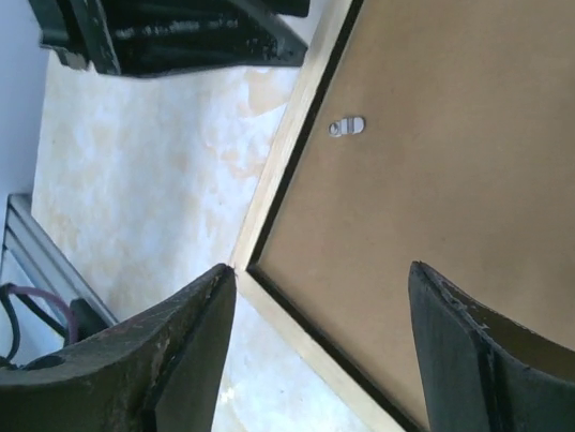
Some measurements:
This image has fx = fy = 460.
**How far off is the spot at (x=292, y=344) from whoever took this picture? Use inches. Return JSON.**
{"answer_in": 10.0}

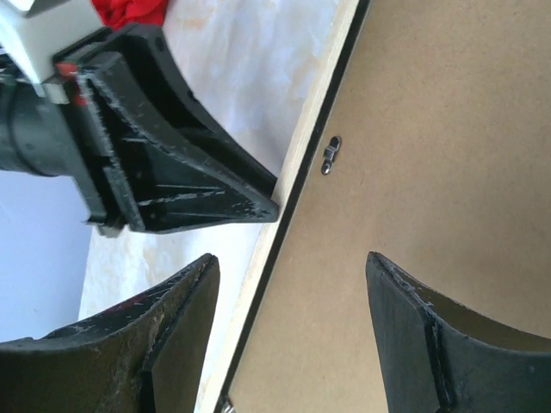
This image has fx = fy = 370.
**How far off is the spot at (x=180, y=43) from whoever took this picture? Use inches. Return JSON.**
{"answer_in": 15.1}

